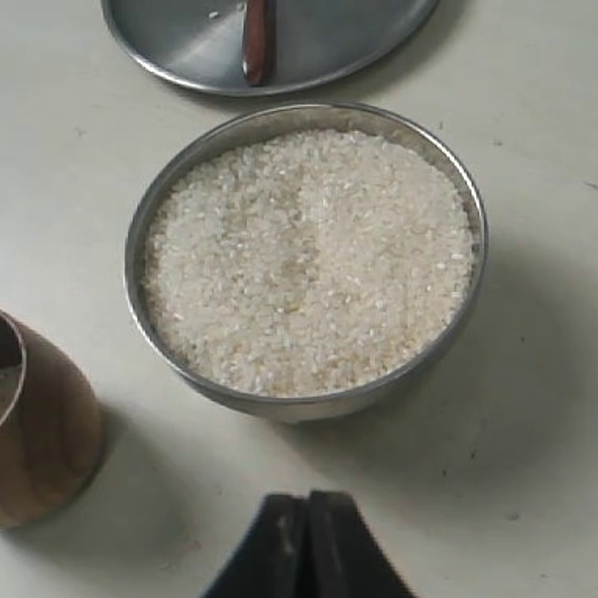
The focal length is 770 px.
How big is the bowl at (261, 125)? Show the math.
True size ≈ 13.4 cm
Edge pixels: (125, 263), (484, 263)
Apparent size = 484 − 125 = 359 px
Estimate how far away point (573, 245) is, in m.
0.348
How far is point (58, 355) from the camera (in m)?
0.293
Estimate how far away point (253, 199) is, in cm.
31.8
